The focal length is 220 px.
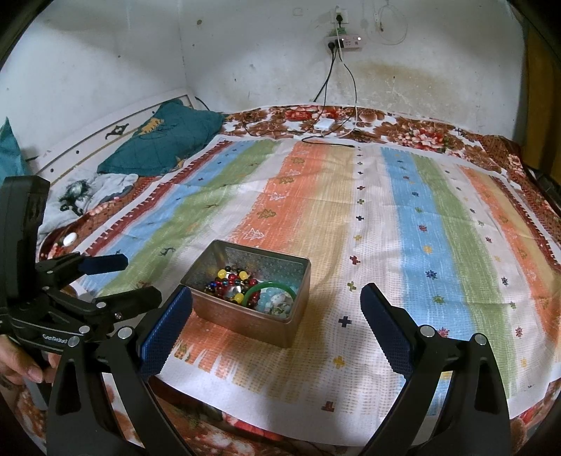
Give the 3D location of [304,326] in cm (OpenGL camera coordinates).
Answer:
(3.1, -12.2, -25.1)

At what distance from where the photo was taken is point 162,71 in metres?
0.877

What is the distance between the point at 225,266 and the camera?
1.065 ft

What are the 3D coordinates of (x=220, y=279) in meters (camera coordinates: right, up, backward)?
(-0.089, -0.075, -0.312)

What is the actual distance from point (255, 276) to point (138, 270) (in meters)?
0.232

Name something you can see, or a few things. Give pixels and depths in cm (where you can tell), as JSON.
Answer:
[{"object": "teal pillow", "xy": [164, 140], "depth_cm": 74.2}, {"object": "white charger", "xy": [324, 125], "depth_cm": 90.0}, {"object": "wall socket", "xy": [344, 38]}]

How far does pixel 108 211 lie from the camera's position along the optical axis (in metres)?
0.509

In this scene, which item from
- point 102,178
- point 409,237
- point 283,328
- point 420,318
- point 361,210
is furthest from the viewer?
point 102,178

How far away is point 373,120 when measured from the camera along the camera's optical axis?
85.5cm

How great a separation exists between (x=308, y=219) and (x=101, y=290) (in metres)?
0.435

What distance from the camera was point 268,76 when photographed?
973 mm

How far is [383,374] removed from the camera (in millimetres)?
186

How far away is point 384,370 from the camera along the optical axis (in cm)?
18.9

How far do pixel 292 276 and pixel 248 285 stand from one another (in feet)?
0.214

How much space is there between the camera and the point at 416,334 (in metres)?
0.064

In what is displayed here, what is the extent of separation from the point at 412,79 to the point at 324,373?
1216 mm

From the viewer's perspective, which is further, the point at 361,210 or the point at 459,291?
the point at 361,210

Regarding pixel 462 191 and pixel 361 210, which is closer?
pixel 361 210
